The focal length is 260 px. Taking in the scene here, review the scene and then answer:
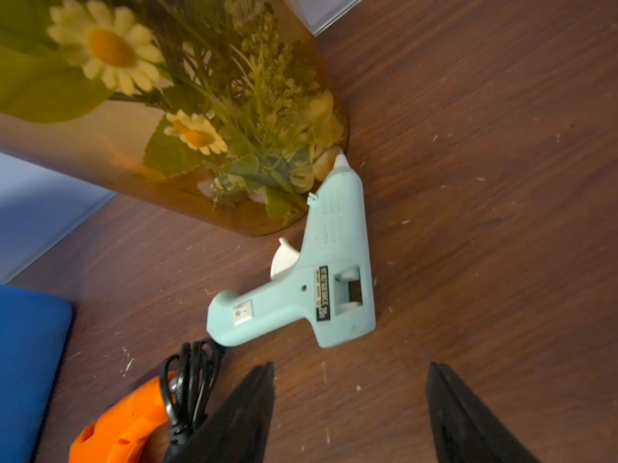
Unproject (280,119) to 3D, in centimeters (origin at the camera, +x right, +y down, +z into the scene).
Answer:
(-1.4, -5.5, 13.9)

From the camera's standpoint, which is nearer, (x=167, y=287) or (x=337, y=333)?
(x=337, y=333)

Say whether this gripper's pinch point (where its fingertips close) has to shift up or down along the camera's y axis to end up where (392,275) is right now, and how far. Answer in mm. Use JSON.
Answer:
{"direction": "up", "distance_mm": 27}

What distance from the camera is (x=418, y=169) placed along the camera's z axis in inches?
6.32

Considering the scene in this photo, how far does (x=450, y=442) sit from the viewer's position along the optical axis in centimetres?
7.8

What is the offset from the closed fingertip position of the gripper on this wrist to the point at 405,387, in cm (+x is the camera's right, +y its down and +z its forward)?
(3.3, 2.4, 3.6)

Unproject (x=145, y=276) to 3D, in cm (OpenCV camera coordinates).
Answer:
(-15.5, 4.0, 27.0)

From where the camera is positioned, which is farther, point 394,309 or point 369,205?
point 369,205

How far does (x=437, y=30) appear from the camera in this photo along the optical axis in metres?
0.185

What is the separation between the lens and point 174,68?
0.101m

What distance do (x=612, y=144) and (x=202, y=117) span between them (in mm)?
198

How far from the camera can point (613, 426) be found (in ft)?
0.287

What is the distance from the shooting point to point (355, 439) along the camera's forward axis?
0.134 m

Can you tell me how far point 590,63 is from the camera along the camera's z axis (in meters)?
0.129

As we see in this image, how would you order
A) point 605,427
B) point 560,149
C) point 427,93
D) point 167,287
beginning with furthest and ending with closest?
point 167,287 → point 427,93 → point 560,149 → point 605,427

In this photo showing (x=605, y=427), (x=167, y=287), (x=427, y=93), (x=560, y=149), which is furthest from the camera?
(x=167, y=287)

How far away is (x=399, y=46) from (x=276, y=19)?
126 mm

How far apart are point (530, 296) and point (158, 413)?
0.230m

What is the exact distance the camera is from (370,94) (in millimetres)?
197

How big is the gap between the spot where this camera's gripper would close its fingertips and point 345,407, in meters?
0.062

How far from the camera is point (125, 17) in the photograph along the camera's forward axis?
0.284ft

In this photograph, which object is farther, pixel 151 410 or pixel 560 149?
pixel 151 410

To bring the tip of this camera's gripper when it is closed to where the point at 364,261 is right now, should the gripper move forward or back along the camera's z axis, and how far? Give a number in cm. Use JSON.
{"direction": "forward", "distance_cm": 4.6}

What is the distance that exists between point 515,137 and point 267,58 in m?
0.140

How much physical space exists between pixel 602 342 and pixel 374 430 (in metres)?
0.110

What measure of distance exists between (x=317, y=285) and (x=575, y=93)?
0.175 meters

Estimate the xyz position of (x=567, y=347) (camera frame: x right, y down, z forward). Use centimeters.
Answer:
(11.4, 4.8, 10.1)
